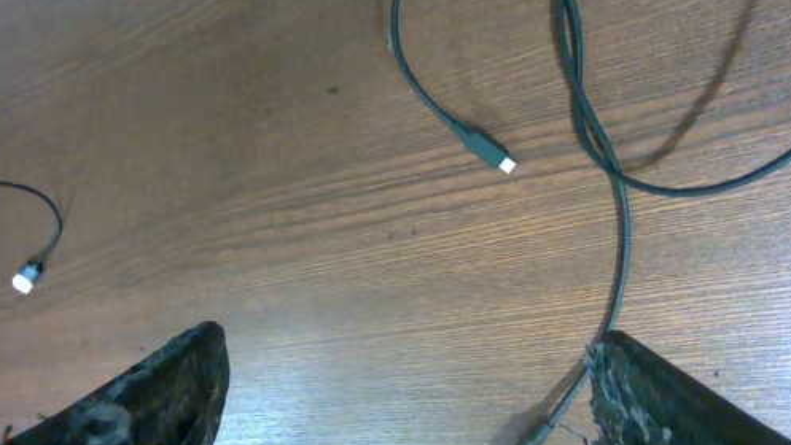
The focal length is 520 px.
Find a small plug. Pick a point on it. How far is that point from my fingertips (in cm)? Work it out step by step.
Where the fingertips would meet: at (414, 354), depth ≈ 9.5 cm
Small plug: at (475, 140), depth ≈ 28.8 cm
Ahead = object depth - fingertip depth = 28.8 - 9.5 = 19.3 cm
Right of the fingertips ≈ 3.3 cm
Down from the fingertips ≈ -4.8 cm
Straight-line distance = √(ahead² + right² + down²) = √(19.3² + 3.3² + (-4.8)²) = 20.2 cm
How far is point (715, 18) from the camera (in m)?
0.243
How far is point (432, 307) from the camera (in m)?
0.306
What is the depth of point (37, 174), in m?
0.446
